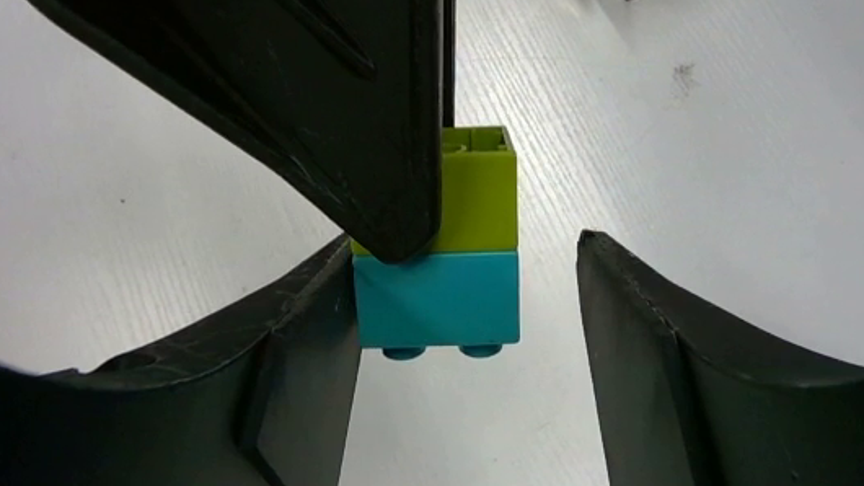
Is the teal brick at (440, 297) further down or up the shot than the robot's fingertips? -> In the shot, the teal brick at (440, 297) appears further down.
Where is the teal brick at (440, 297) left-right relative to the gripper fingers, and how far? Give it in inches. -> Maybe 0.2 inches left.
